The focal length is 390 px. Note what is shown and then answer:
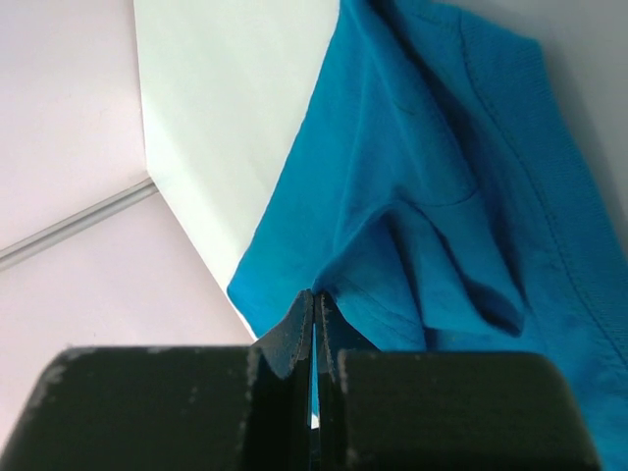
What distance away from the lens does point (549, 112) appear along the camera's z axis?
110mm

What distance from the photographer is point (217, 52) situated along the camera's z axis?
25.6 cm

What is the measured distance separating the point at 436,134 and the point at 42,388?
0.14 m

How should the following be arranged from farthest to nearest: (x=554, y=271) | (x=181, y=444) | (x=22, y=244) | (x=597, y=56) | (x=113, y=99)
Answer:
(x=22, y=244), (x=113, y=99), (x=554, y=271), (x=597, y=56), (x=181, y=444)

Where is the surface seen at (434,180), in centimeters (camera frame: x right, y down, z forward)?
(4.6, -2.3, 15.2)

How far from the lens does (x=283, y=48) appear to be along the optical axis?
19.0 centimetres

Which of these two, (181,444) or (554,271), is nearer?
(181,444)

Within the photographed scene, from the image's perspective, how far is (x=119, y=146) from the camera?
2.057 ft

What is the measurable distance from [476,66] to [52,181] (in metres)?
0.68

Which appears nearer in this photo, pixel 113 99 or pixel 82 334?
pixel 113 99

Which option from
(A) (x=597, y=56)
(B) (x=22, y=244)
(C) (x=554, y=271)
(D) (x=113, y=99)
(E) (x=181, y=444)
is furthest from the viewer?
(B) (x=22, y=244)

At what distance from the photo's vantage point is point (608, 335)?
12.3 centimetres

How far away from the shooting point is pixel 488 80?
0.393 feet

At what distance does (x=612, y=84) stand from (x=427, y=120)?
0.194ft

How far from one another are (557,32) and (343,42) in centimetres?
8.1

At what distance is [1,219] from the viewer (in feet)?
2.07

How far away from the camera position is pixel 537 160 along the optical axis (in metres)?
0.12

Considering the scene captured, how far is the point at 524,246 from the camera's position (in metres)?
0.14

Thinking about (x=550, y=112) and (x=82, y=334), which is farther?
(x=82, y=334)

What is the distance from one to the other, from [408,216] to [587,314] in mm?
74

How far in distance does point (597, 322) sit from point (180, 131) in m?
0.45

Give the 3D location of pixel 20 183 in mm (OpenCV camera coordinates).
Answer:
(-444, -81, 563)

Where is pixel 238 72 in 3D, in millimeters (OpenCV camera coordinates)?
(-51, -107, 245)
